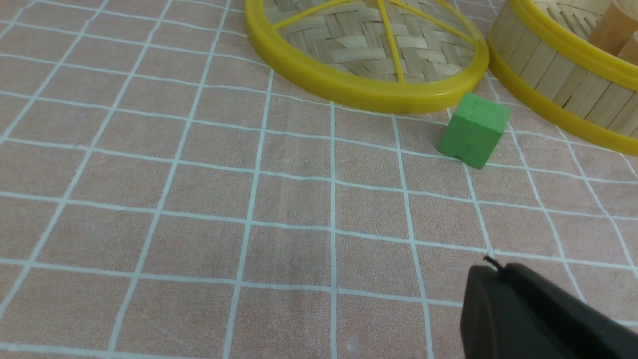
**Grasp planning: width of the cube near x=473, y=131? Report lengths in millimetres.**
Around 35 millimetres across.

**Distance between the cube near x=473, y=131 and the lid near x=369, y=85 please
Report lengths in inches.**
It's about 3.3 inches.

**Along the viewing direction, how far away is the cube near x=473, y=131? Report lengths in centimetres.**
Roughly 30.6 centimetres from the viewpoint.

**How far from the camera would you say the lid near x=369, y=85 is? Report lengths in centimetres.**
About 34.0 centimetres.

